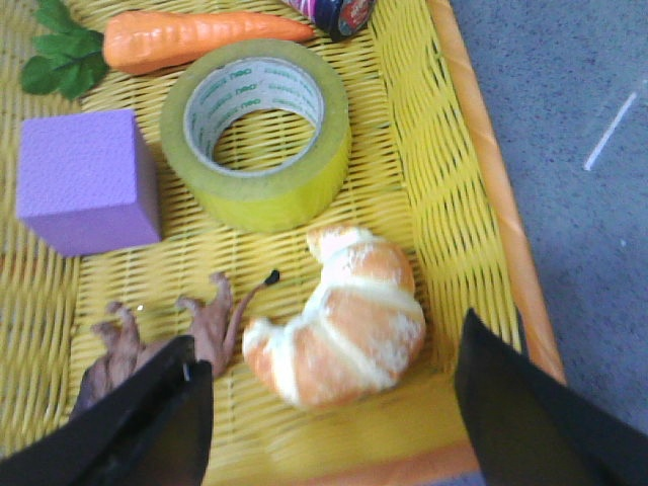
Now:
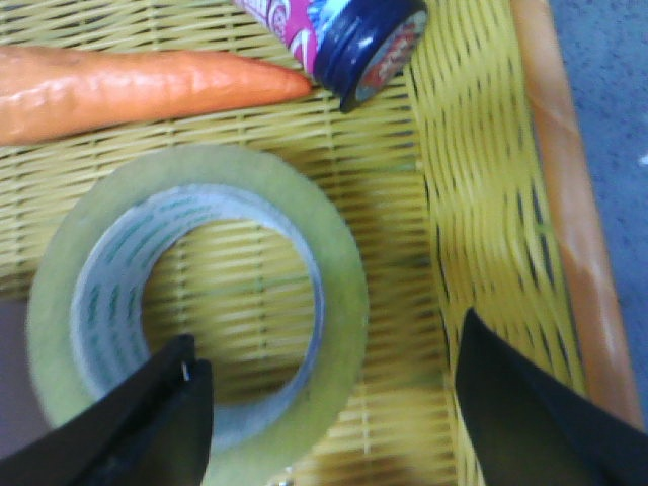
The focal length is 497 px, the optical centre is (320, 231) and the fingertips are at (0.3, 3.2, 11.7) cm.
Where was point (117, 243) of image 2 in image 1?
[207, 92]
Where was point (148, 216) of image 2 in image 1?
[224, 79]
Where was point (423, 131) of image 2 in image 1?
[380, 54]
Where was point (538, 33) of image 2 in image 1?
out of view
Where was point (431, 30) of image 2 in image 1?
out of view
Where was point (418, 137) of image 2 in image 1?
[378, 59]
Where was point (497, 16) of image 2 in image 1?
out of view
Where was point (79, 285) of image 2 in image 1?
[187, 106]
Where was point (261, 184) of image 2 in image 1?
[287, 54]
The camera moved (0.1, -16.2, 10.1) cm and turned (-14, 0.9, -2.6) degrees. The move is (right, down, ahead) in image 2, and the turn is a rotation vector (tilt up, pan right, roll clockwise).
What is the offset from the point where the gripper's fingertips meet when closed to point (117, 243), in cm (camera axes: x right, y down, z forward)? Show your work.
Same point in image 1: (207, 92)
Lens distortion: small
Corrected for the turn = (207, 92) rotated by (14, -0.9, 2.6) degrees = (196, -59)
Disparity in y = -59 - 243 = -302 px
Pixels from centre = -59 - 231 = -290 px
Depth = (focal length * move down - pixels from centre * move ahead) / disparity = (497 * (-16.2) - (-290) * 10.1) / (-302) = (-8051.4 - (-2929)) / (-302) = -5122.4 / (-302) = 17.0 cm
Right of the camera = (x - centre x) * depth / focal length = (117 - 320) * 17.0 / 497 = -6.9 cm
Down from the camera = (y - centre y) * depth / focal length = (243 - 231) * 17.0 / 497 = 0.4 cm
Offset = (right, down, depth) - fingertips = (-6.9, 0.4, 17.0) - (0.3, 3.2, 11.7) = (-7.2, -2.8, 5.3) cm
Would the fingertips close on that exact spot? no
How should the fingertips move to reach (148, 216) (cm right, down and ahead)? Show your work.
Same point in image 1: (224, 79)
Lens distortion: small
Corrected for the turn = (224, 79) rotated by (14, -0.9, 2.6) degrees = (215, -74)
Disparity in y = -74 - 216 = -290 px
Pixels from centre = -74 - 231 = -305 px
Depth = (focal length * move down - pixels from centre * move ahead) / disparity = (497 * (-16.2) - (-305) * 10.1) / (-290) = (-8051.4 - (-3080.5)) / (-290) = -4970.9 / (-290) = 17.1 cm
Right of the camera = (x - centre x) * depth / focal length = (148 - 320) * 17.1 / 497 = -5.9 cm
Down from the camera = (y - centre y) * depth / focal length = (216 - 231) * 17.1 / 497 = -0.5 cm
Offset = (right, down, depth) - fingertips = (-5.9, -0.5, 17.1) - (0.3, 3.2, 11.7) = (-6.2, -3.7, 5.4) cm
Would the fingertips close on that exact spot? no
